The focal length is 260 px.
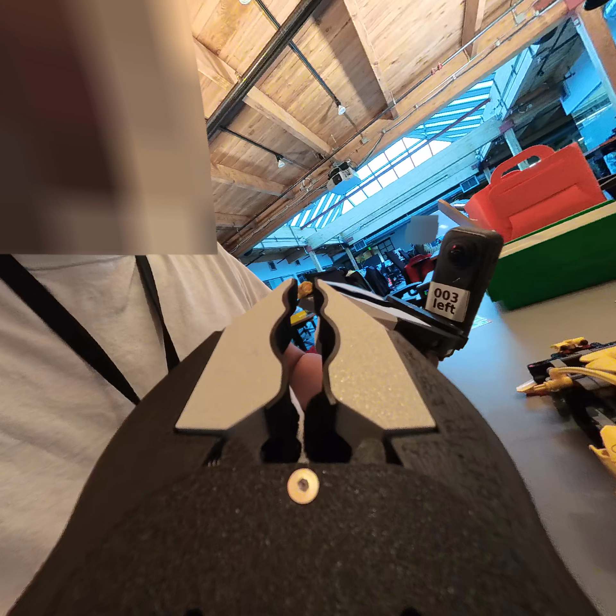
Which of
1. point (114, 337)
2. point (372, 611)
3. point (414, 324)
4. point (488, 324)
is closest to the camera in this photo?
point (372, 611)

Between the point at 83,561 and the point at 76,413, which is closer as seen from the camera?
the point at 83,561

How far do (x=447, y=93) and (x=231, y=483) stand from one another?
5994 mm

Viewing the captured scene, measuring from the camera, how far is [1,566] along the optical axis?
0.479 feet

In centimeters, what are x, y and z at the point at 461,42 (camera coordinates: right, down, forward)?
(236.0, -409.0, 398.2)

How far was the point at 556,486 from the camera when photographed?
170 millimetres

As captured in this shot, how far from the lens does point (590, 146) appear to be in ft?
14.405

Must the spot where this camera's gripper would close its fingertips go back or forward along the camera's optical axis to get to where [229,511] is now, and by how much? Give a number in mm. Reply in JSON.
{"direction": "back", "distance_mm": 106}

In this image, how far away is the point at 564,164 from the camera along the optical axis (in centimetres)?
80.9

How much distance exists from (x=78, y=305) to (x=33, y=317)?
32 mm

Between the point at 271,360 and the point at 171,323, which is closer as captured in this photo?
the point at 271,360

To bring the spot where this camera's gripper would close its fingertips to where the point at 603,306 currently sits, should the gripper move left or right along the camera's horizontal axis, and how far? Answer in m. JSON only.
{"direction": "right", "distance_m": 0.405}

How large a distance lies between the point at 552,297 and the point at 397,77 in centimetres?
522.2

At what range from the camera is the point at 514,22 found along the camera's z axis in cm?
358.5

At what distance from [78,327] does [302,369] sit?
324 mm

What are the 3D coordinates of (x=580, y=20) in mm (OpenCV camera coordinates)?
(3376, -3571, 3205)

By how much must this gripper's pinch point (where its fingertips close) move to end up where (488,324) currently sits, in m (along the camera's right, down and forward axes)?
(0.332, 0.046, 0.323)

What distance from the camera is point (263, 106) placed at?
3146 millimetres

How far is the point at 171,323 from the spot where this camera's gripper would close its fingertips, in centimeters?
19.5

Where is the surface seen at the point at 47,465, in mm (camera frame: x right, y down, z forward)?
(-170, 103, 169)

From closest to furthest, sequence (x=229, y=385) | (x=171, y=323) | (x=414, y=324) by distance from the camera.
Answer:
(x=229, y=385) < (x=414, y=324) < (x=171, y=323)

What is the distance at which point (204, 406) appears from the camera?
6.9 cm

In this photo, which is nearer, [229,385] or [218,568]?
[218,568]

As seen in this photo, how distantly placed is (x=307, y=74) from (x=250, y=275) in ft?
13.506

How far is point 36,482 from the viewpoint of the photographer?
0.533ft

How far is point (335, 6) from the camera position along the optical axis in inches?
104.84

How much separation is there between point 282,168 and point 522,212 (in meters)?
4.914
